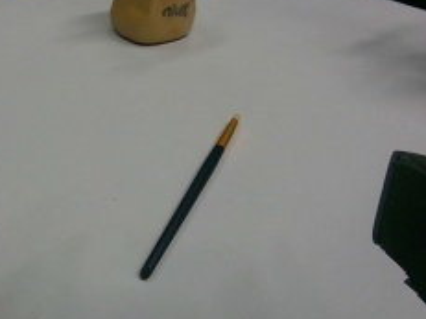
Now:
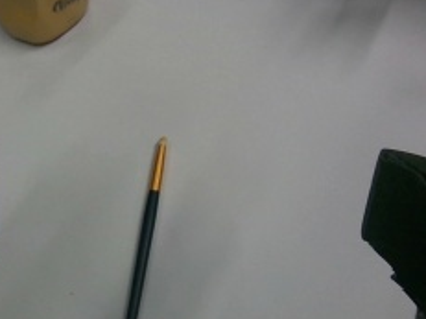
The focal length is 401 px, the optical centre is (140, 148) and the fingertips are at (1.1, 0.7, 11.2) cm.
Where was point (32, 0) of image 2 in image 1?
out of view
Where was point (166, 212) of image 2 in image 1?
[227, 168]
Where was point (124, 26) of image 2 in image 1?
[218, 50]
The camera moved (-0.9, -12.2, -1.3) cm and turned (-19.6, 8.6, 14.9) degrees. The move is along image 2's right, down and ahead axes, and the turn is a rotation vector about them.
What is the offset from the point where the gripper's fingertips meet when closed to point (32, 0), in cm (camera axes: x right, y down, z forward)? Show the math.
In image 1: out of view, so can't triangulate
Depth ≈ 29.8 cm
Right of the camera = (x - centre x) × depth / focal length = (32 - 140) × 29.8 / 401 = -8.0 cm
Down from the camera = (y - centre y) × depth / focal length = (0 - 148) × 29.8 / 401 = -11.0 cm
From the fingertips = (right, down, depth) - fingertips = (-8.0, -11.0, 29.8) - (1.1, 0.7, 11.2) = (-9.1, -11.7, 18.6) cm
Would the fingertips close on that exact spot? no
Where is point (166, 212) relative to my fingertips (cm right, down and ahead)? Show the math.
In image 1: (227, 168)
Lens distortion: small
Corrected for the turn = (227, 168) rotated by (19.6, -8.6, -14.9) degrees = (152, 13)
Shift in y = 13 - 212 = -199 px
Pixels from centre = 13 - 148 = -135 px
Depth = (focal length × move down - pixels from centre × move ahead) / shift = (401 × (-12.2) - (-135) × (-1.3)) / (-199) = (-4892.2 - 175.5) / (-199) = -5067.7 / (-199) = 25.5 cm
Right of the camera = (x - centre x) × depth / focal length = (166 - 140) × 25.5 / 401 = 1.7 cm
Down from the camera = (y - centre y) × depth / focal length = (212 - 148) × 25.5 / 401 = 4.1 cm
From the fingertips = (right, down, depth) - fingertips = (1.7, 4.1, 25.5) - (1.1, 0.7, 11.2) = (0.6, 3.4, 14.3) cm
Would the fingertips close on that exact spot? no
